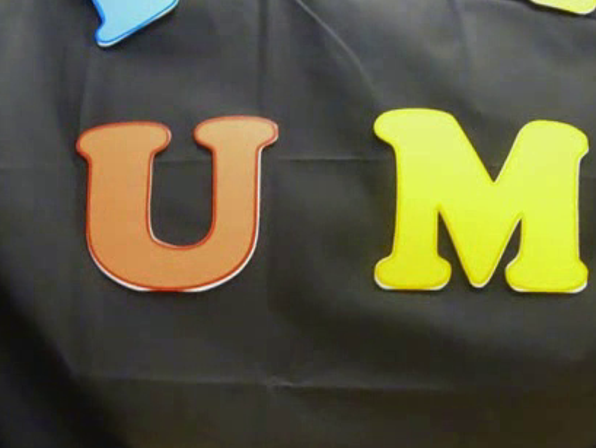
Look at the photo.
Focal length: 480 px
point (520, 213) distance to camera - 25.2 inches
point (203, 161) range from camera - 26.1 inches
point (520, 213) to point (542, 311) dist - 6.8 inches
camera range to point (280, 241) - 25.6 inches
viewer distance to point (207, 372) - 25.2 inches
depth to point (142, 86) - 26.7 inches
